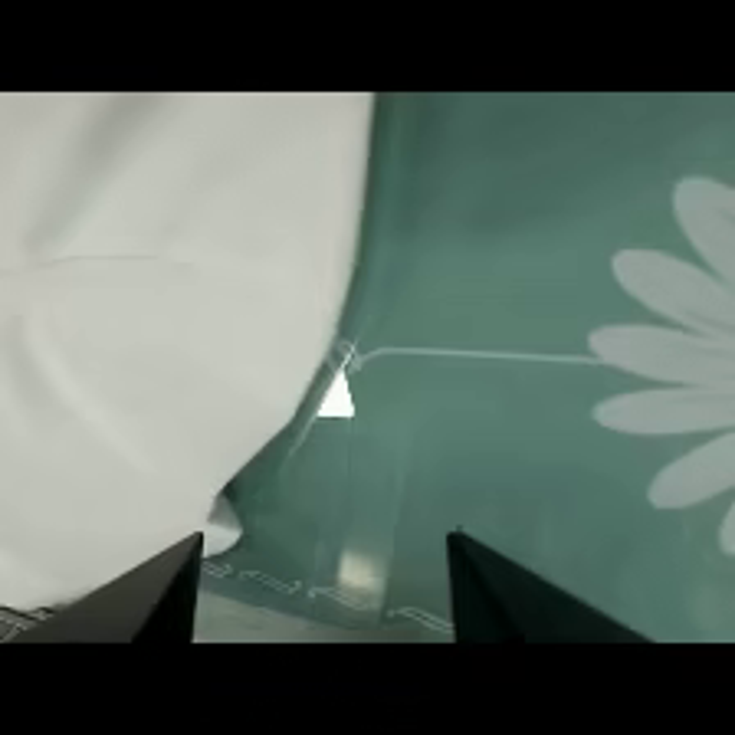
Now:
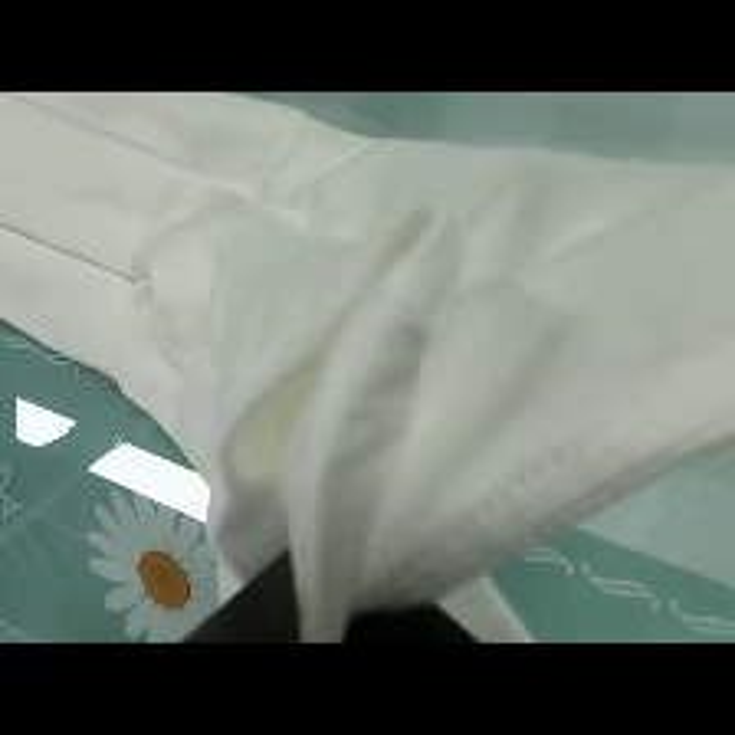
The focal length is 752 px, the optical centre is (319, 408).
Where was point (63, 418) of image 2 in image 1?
out of view
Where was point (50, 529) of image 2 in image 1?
out of view
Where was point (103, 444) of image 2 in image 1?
out of view
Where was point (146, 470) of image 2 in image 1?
out of view
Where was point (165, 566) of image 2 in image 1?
out of view
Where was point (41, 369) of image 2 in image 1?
out of view
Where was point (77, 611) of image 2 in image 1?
out of view
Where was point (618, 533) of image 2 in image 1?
out of view
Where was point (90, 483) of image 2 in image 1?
out of view
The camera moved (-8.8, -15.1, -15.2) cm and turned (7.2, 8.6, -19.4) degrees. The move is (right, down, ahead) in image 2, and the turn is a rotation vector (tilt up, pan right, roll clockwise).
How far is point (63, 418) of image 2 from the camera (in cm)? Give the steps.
Match in image 1: out of view, so can't triangulate
Estimated depth ≈ 44.7 cm
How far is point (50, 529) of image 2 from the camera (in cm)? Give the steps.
Match in image 1: out of view, so can't triangulate
Estimated depth ≈ 48.3 cm
